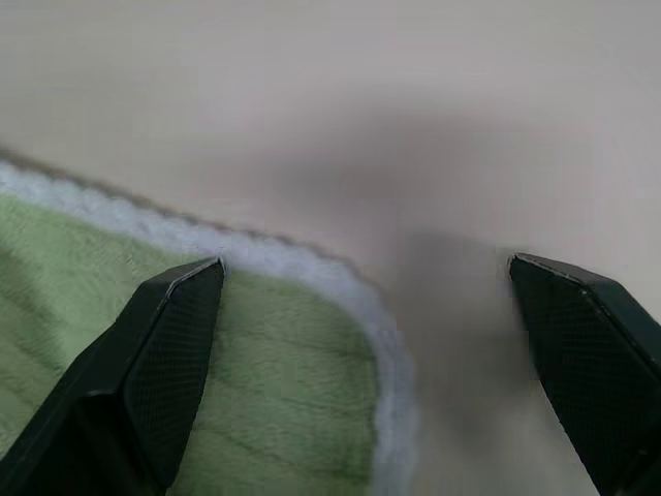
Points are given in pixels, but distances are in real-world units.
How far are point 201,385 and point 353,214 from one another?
57 millimetres

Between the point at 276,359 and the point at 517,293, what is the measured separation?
0.199ft

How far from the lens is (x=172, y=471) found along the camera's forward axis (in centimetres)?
6.8

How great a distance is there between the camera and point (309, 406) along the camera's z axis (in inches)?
3.58

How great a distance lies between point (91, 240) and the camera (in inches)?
4.34

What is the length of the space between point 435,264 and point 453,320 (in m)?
0.01

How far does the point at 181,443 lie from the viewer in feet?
0.23

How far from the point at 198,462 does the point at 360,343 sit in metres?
0.04

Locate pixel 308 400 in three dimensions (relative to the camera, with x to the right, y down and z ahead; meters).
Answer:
(-0.004, 0.034, 0.092)

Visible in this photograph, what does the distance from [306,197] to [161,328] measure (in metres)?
0.06

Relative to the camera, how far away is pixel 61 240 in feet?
0.36

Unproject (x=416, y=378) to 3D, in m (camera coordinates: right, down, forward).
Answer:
(0.020, 0.029, 0.090)

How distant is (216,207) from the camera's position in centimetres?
11.4

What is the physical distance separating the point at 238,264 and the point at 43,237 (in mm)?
56

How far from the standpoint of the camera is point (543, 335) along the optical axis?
3.16 inches

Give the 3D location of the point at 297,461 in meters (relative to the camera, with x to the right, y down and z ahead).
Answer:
(-0.006, 0.046, 0.087)

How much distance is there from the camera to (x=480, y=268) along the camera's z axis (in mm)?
102

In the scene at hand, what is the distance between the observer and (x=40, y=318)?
0.333 ft
